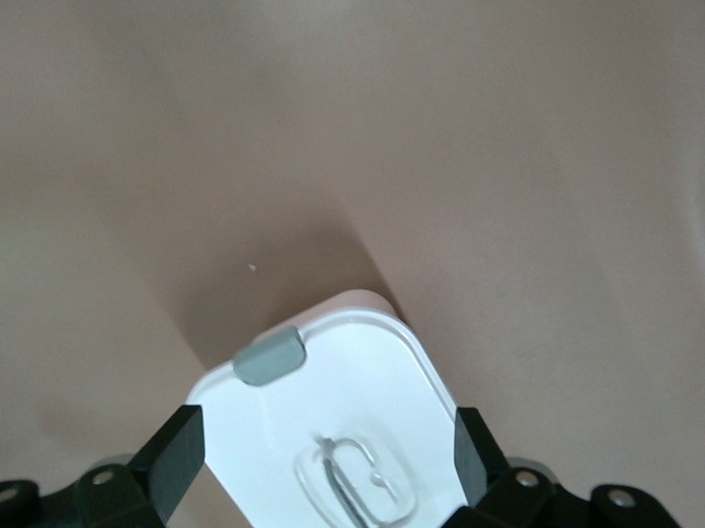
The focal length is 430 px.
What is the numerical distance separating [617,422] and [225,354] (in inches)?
20.11

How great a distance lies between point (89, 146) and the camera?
475 mm

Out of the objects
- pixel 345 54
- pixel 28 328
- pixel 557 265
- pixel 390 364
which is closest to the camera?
pixel 390 364

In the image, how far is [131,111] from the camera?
1.521ft

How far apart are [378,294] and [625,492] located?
1.367ft

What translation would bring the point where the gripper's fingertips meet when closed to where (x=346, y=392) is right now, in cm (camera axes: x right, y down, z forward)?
(0.2, 4.6, 20.9)

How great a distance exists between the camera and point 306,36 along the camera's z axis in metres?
0.437

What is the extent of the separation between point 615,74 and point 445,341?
1.120 feet

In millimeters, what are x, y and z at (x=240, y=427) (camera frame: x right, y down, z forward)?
(-105, 145, 388)

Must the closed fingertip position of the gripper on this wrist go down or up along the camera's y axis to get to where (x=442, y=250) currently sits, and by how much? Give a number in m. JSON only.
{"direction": "up", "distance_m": 0.084}

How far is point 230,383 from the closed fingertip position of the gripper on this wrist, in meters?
0.235

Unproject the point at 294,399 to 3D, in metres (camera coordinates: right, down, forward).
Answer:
(-0.054, 0.116, 0.377)

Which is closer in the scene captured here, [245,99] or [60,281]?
[245,99]

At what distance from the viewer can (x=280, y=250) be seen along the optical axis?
0.500 meters

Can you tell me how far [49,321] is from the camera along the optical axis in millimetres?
536

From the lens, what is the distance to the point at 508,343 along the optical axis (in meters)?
0.521

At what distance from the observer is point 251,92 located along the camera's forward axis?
454 mm

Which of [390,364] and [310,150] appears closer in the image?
[390,364]

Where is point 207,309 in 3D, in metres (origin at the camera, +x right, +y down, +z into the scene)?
(-0.182, 0.050, 0.524)

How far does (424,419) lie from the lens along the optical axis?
0.378m

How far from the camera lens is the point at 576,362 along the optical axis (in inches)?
20.66

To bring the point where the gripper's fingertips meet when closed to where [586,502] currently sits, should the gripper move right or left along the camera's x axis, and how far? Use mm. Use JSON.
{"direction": "right", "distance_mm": 66}

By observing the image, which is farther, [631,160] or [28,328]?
[28,328]

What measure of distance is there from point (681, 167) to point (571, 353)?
24.0cm

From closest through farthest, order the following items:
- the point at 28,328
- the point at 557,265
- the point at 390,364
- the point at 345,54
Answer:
the point at 390,364 → the point at 345,54 → the point at 557,265 → the point at 28,328

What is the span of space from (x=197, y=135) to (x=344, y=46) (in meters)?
0.185

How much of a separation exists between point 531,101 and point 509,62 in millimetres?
47
